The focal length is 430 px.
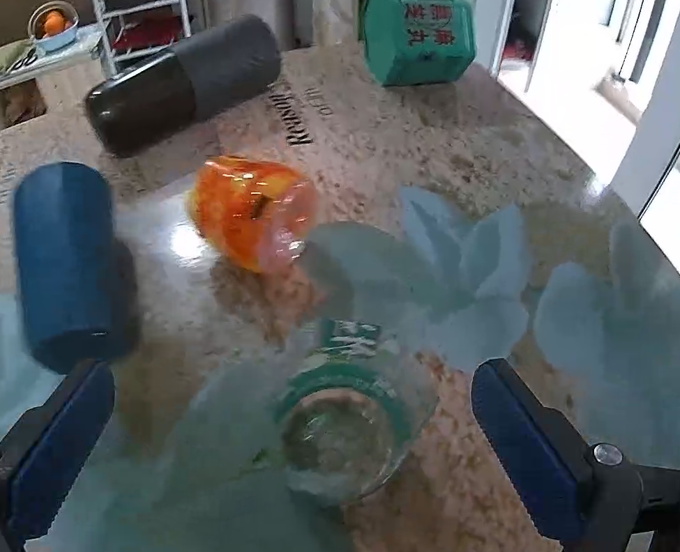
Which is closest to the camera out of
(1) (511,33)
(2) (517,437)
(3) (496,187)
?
(2) (517,437)

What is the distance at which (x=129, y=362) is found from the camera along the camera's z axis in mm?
222

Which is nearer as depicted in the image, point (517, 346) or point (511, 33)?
point (517, 346)

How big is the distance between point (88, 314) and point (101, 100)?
19.5 centimetres

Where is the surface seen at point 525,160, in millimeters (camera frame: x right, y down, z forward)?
(167, -99, 346)

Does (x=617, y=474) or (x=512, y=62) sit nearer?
(x=617, y=474)

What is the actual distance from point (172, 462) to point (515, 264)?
244 millimetres

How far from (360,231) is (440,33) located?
218 mm

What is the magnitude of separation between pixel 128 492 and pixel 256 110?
12.96 inches

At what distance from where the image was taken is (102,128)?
0.932ft

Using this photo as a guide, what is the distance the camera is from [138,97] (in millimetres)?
289

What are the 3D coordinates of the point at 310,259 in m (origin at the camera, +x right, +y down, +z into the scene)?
(-0.019, -0.010, 0.272)

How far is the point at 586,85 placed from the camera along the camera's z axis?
1924mm

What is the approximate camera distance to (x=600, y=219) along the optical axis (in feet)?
1.016

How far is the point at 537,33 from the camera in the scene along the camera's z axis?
4.859ft

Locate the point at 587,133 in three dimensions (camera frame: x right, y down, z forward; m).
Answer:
(1.196, -0.642, 1.711)

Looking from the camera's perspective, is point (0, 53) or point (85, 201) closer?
point (85, 201)

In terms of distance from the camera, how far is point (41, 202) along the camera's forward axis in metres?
0.200

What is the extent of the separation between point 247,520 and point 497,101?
429 millimetres

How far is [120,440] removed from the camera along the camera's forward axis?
0.195 m

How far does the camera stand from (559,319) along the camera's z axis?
0.253 meters

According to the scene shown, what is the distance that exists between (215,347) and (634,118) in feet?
8.083

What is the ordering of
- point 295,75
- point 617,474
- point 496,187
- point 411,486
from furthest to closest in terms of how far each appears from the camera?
point 295,75 → point 496,187 → point 411,486 → point 617,474
